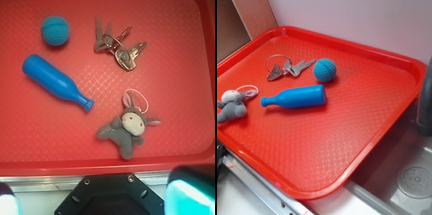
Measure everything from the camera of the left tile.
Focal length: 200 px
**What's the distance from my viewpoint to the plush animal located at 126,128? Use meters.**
0.239 m.

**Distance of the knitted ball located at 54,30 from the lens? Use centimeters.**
25.4 cm.

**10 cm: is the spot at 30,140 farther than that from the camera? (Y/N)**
Y.

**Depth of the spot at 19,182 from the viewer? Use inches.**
10.2 in.

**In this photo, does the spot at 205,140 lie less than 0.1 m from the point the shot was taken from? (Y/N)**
N.

